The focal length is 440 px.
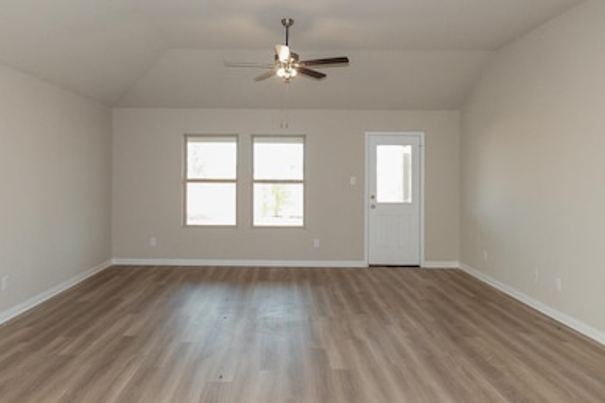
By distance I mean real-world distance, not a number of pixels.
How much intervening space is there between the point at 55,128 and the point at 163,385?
3590 mm

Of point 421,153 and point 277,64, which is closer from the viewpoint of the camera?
point 277,64

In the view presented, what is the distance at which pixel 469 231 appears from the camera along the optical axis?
685 cm

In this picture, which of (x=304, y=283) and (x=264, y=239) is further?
(x=264, y=239)

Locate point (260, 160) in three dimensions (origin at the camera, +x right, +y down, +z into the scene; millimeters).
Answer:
(-723, -674, 7164)

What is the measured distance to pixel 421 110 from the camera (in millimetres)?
7199

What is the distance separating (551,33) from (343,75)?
2.49m

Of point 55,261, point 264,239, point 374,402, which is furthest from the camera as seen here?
point 264,239

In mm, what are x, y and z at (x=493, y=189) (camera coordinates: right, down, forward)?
(2438, -153, 6064)

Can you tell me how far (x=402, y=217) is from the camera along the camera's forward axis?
7281 millimetres

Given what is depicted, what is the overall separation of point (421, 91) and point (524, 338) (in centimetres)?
387

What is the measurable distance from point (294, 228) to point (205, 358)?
3943 millimetres

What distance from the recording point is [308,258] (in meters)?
7.19

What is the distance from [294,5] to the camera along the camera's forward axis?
4.08 metres

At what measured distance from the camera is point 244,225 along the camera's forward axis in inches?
279

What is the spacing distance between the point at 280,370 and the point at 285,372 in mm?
43

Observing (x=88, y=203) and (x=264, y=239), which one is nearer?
(x=88, y=203)

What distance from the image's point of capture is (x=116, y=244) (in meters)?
6.88

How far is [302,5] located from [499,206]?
3.57 metres

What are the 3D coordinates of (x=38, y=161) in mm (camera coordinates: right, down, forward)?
(-2931, -440, 4596)

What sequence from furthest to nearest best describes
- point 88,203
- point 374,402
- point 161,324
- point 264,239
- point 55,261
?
point 264,239, point 88,203, point 55,261, point 161,324, point 374,402

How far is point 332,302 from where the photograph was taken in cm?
507

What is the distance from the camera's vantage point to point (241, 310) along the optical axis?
463 centimetres
